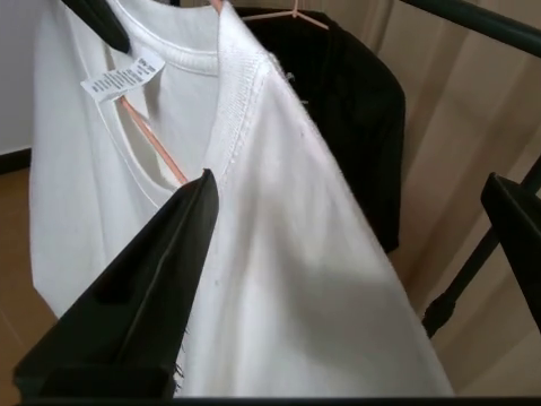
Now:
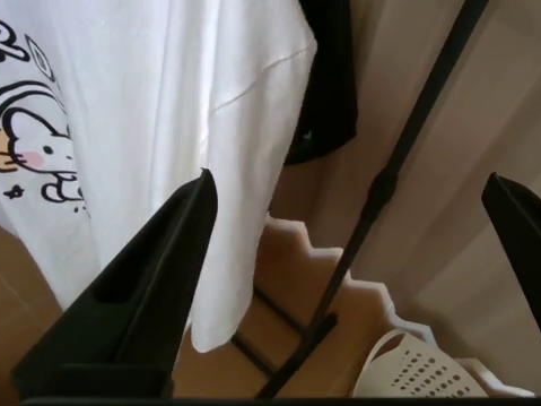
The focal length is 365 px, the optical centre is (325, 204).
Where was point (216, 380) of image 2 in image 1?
out of view
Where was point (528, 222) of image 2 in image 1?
on the gripper
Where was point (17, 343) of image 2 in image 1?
out of view
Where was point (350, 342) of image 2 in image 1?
out of view
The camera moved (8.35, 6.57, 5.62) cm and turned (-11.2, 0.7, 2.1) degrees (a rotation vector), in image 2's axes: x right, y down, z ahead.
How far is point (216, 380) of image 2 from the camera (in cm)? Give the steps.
In image 1: out of view, so can't triangulate
Depth by eye: about 102.1 cm
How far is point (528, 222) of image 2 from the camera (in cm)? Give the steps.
In image 1: it moves with the camera, so can't triangulate
Depth by eye: about 11.6 cm
